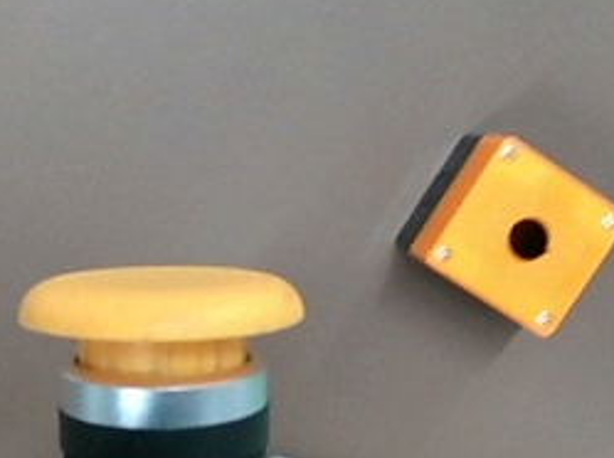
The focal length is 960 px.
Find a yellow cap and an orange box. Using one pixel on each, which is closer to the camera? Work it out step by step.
Yellow cap: at (141, 321), depth: about 12.5 cm
Orange box: at (509, 227), depth: about 46.8 cm
Comparison: 12.5 < 46.8
Closer to the camera: yellow cap
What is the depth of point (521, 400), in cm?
55.5
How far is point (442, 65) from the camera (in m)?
0.51
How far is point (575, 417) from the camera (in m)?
0.56
